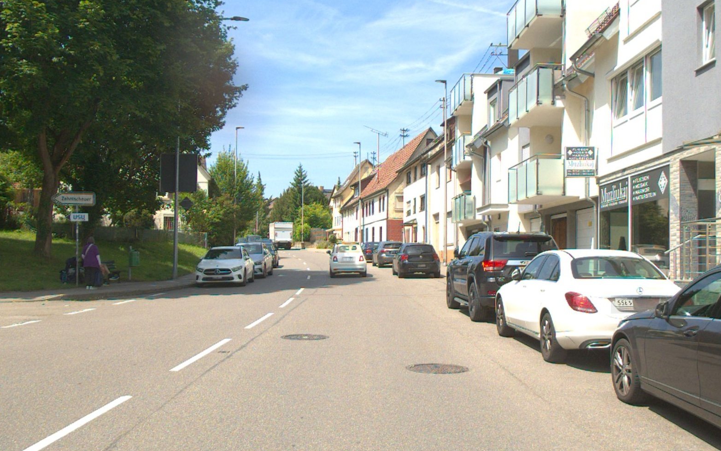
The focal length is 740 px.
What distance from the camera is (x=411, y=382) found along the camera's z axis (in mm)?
8401

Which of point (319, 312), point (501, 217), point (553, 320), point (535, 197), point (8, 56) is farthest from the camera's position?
point (501, 217)

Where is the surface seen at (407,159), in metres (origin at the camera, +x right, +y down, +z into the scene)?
(3.97, -5.34, 63.26)

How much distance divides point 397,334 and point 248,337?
2575 mm

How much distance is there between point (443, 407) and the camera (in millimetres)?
7058

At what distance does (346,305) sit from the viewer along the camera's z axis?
19.2 m

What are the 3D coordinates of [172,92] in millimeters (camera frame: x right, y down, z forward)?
(-6302, -4253, 25002)

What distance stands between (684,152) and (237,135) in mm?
47713

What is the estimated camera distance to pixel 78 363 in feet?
31.1

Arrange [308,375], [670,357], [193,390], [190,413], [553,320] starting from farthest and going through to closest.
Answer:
[553,320] > [308,375] > [193,390] > [190,413] > [670,357]

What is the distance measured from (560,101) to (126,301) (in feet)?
48.3

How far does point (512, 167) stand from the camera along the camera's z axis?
30.8 m

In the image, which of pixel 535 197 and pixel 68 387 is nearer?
pixel 68 387

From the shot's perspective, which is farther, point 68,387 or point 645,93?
point 645,93

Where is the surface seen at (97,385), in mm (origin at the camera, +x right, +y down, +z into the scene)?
(-2831, 1645, 7974)

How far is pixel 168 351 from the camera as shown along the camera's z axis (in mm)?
10681

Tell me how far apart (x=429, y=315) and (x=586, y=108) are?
406 inches

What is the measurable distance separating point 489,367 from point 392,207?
52.0 metres

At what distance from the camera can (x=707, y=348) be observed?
571 centimetres

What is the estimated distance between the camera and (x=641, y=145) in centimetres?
1761

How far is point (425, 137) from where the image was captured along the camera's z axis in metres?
62.3

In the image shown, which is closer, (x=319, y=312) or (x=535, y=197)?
(x=319, y=312)

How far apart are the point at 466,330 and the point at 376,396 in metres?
6.57
